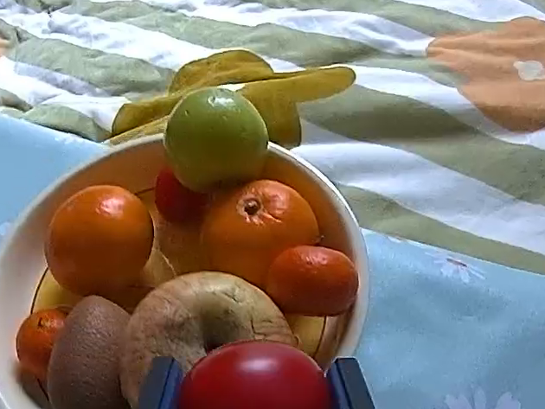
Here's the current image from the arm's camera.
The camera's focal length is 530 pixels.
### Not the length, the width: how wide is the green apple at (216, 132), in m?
about 0.052 m

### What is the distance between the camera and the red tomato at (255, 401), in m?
about 0.107 m

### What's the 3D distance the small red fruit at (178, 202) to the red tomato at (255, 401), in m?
about 0.200 m

